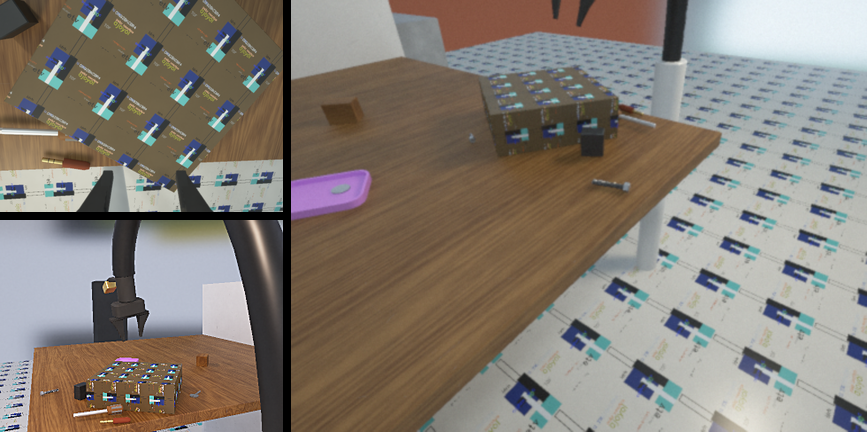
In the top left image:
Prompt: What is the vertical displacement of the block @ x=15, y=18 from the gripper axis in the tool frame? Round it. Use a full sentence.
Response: Viewed through the wrist-mounted camera, the block @ x=15, y=18 is displaced vertically from the gripper's boresight by 3 in up.

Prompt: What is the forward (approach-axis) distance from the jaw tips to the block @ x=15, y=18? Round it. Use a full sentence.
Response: In the gripper's forward direction, the gap from the tips to the block @ x=15, y=18 measures 5 in.

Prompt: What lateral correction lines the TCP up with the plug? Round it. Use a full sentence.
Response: The sideways correction needed to align the end effector with the plug is 4 in left.

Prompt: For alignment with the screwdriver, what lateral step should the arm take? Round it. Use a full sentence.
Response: Measured sideways from the fingers, the position of the screwdriver is 6 in left.

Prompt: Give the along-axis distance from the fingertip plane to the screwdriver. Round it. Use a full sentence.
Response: The axial distance from the jaws to the screwdriver is 5 in.

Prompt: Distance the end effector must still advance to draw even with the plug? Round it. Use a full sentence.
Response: Counting only the direction the gripper points, the plug is ahead of the jaw tips by 5 in.

